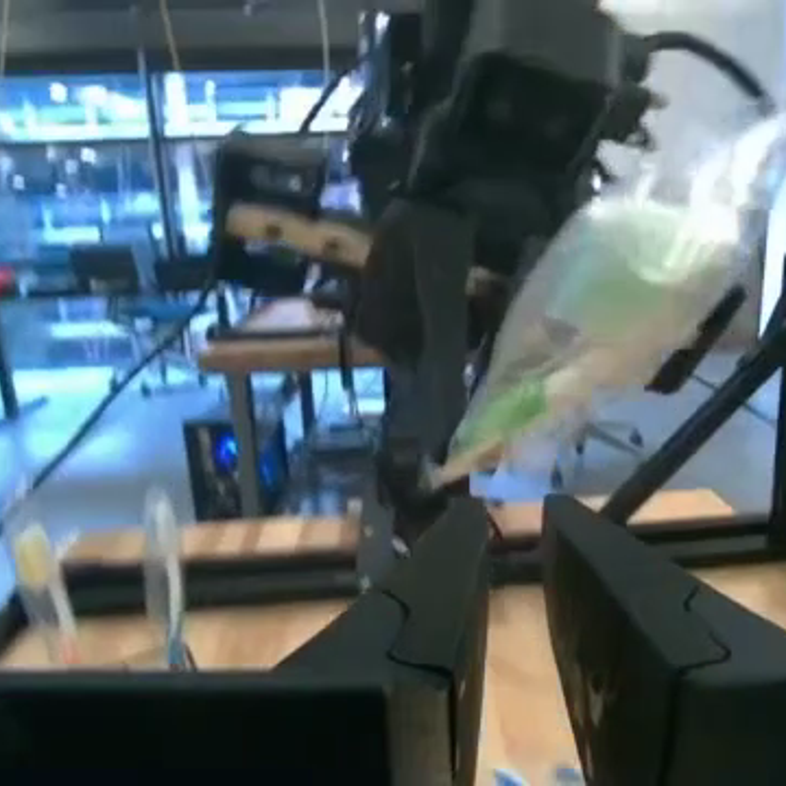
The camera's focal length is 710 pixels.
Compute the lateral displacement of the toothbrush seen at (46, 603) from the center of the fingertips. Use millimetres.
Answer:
230 mm left.
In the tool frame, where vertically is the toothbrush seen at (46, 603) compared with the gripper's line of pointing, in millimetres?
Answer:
You need 175 mm down.
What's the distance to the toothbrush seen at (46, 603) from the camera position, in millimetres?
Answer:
374 mm or so.
